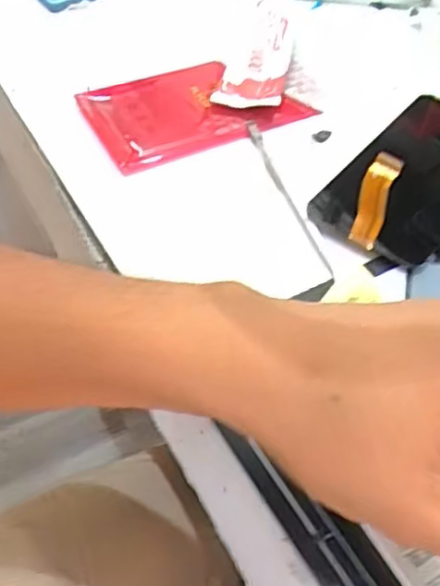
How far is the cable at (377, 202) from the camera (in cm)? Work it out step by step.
Opposite edges: (388, 154), (356, 246)
Actual size ~ 5.2 cm
Size in the image = sqrt((388 - 356)**2 + (246 - 154)**2) = 97 px
Focal length ~ 640 px
Depth = focal length * actual size / size in the image = 640 * 5.2 / 97 = 34.3 cm
